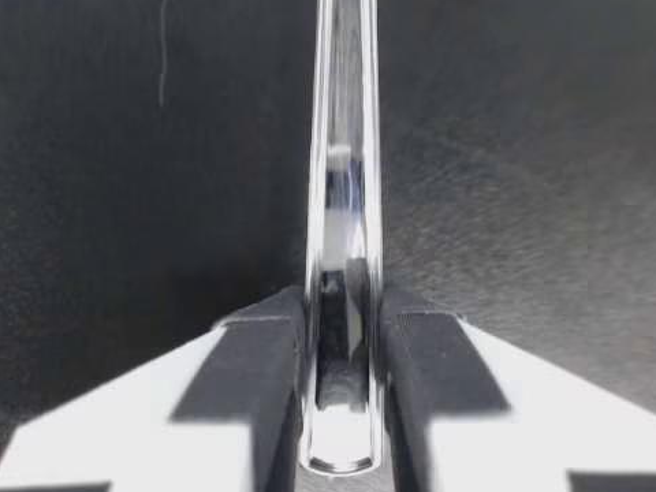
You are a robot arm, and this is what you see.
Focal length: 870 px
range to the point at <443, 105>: 204 millimetres
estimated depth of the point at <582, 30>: 212 millimetres
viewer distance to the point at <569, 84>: 211 millimetres
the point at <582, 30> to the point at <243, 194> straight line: 92 millimetres
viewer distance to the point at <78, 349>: 188 millimetres
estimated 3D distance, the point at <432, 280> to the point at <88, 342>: 79 millimetres
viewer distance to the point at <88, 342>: 189 millimetres
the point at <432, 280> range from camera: 205 millimetres
